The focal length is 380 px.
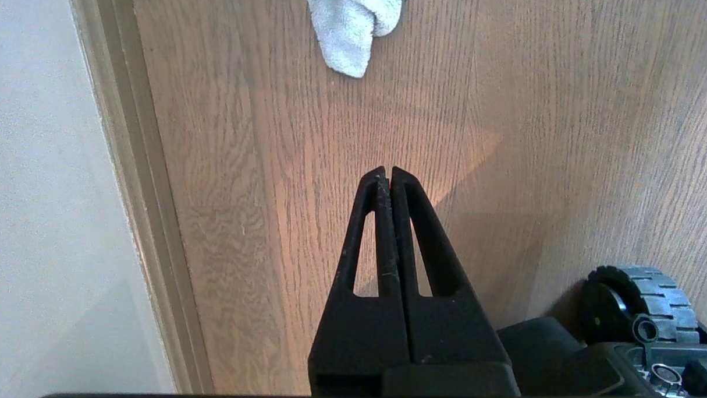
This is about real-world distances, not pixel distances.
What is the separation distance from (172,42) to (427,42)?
0.925 feet

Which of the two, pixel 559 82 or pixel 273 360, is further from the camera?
pixel 273 360

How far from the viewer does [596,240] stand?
1.685 ft

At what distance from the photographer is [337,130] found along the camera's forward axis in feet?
1.513

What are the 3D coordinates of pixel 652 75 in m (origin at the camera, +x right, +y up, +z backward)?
(0.337, 0.139, -0.425)

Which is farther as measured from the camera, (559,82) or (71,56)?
(559,82)

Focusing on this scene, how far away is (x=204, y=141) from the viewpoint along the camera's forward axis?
0.466 meters

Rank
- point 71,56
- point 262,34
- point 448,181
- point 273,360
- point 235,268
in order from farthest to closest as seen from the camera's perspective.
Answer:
point 273,360 → point 235,268 → point 448,181 → point 262,34 → point 71,56

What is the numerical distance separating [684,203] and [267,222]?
546mm

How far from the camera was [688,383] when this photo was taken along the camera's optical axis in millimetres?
338

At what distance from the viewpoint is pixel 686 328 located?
0.411 metres

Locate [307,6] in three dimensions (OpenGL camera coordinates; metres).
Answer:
(-0.050, 0.206, -0.407)

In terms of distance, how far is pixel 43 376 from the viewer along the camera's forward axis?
0.333m

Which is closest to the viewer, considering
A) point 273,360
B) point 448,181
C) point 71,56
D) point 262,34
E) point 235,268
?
point 71,56

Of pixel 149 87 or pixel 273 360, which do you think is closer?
pixel 149 87

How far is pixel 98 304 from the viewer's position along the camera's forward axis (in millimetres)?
394

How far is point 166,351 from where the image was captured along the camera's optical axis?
1.699 feet

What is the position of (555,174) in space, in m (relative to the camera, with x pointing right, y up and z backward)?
(0.256, 0.030, -0.478)

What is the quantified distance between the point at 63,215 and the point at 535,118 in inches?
19.81

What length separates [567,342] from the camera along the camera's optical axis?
44.9 cm

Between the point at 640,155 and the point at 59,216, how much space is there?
24.94 inches

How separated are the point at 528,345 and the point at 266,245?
0.361 metres

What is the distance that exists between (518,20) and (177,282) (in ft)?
1.735
